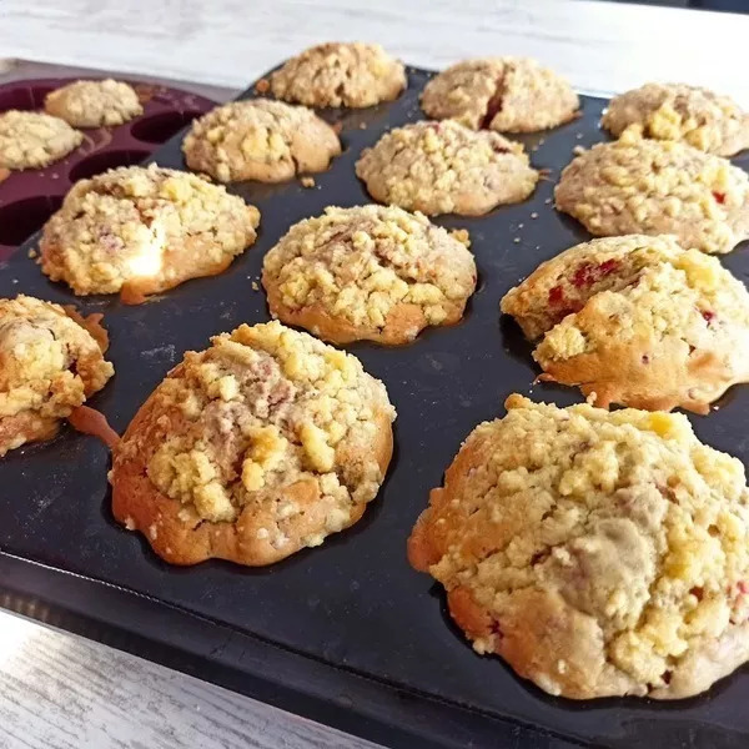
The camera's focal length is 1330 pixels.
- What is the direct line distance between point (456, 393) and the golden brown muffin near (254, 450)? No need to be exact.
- 0.06m
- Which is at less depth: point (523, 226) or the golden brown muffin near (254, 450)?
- The golden brown muffin near (254, 450)
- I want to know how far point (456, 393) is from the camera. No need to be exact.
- 0.35m
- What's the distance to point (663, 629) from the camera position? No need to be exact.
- 0.29m
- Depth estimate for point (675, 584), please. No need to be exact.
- 0.29m
